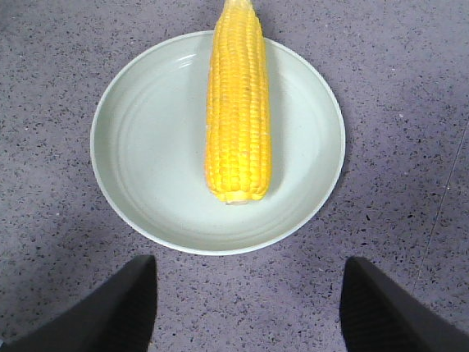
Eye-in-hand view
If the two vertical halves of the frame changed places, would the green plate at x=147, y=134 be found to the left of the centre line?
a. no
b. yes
a.
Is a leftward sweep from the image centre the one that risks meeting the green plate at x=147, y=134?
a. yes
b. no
a.
